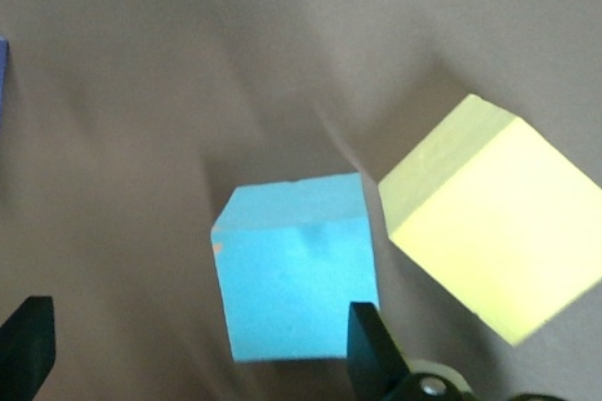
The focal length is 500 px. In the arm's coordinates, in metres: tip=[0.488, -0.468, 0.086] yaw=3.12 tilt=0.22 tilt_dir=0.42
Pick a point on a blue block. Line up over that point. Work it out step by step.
Blue block: pixel (295, 264)
Where the gripper would land: (226, 275)
Error right in the image ≈ 0.028 m
Error up in the image ≈ 0.007 m
Image right, in the arm's axes = (cos(yaw), sin(yaw)) = (cos(3.12), sin(3.12)) = (-1.000, 0.022)
Image up, in the arm's axes = (-sin(yaw), cos(yaw)) = (-0.022, -1.000)
Move = error right × image right + error up × image up = 0.028 × (-1.000, 0.022) + 0.007 × (-0.022, -1.000) = (-0.028, -0.006) m
Target = tip + move = (0.488, -0.468) + (-0.028, -0.006) = (0.460, -0.474) m
Distance to move = √((-0.028)² + (-0.006)²) = 0.029 m
Already lined up (within 0.02 m)? 0.029 ≥ 0.02, so no
